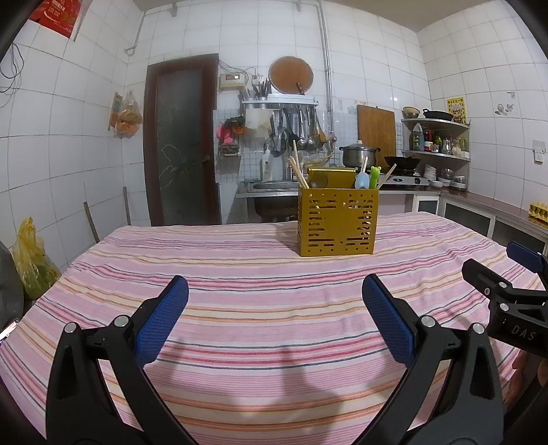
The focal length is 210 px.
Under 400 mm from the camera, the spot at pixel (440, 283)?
yes
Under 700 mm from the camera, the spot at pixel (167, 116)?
no
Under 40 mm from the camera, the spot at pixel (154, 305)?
no
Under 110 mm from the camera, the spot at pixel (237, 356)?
no
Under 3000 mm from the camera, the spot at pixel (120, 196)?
yes
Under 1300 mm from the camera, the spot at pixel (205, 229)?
yes
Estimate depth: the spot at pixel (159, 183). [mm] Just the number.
1589
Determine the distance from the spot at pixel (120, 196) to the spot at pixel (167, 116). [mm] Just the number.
789
